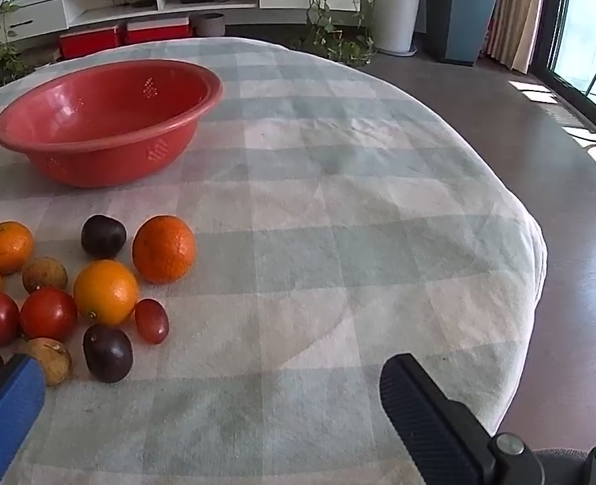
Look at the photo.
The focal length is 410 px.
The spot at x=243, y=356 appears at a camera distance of 20.6 cm.
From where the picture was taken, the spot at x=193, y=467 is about 15.7 cm away.
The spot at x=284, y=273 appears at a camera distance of 25.1 cm.
